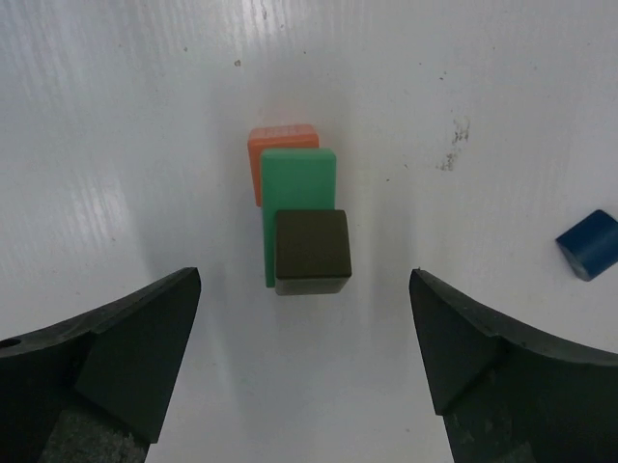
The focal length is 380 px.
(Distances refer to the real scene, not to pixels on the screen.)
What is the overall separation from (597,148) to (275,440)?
0.274 metres

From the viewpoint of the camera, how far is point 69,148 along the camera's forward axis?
17.4cm

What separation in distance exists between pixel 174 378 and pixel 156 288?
34mm

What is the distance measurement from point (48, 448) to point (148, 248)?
0.136 m

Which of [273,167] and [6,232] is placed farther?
[6,232]

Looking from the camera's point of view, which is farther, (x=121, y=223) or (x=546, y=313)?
(x=546, y=313)

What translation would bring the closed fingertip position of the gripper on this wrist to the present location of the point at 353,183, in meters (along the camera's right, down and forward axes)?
(0.025, -0.042, 0.048)

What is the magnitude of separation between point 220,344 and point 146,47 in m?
0.163

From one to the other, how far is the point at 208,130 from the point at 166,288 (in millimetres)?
88

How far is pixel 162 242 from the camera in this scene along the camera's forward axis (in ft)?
0.651

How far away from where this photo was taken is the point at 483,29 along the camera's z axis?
174 millimetres

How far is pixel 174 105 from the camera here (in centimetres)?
17.2

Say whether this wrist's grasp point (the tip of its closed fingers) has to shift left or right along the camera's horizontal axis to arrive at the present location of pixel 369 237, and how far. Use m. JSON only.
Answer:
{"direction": "right", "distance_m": 0.035}

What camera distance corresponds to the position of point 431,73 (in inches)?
7.07

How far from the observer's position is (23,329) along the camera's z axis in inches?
8.24

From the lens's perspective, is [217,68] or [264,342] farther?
[264,342]

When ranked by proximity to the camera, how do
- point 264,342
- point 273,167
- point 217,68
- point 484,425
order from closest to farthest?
point 484,425, point 273,167, point 217,68, point 264,342

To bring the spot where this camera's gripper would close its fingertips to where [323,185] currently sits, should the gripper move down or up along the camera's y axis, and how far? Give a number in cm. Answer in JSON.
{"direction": "up", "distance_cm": 3.6}

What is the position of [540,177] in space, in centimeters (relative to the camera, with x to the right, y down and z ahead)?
(12.3, -2.9, 20.8)

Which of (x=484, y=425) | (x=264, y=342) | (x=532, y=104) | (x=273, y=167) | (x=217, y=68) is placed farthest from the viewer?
(x=264, y=342)

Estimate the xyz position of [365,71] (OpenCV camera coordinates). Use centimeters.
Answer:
(2.2, -7.3, 17.6)

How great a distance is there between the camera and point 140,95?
169 mm

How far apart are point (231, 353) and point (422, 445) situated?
170 mm

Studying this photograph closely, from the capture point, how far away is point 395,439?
282 millimetres

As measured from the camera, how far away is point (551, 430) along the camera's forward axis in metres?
0.063

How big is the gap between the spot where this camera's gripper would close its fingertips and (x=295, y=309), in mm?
81

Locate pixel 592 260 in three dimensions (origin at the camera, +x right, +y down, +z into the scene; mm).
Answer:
(159, 19, 217)
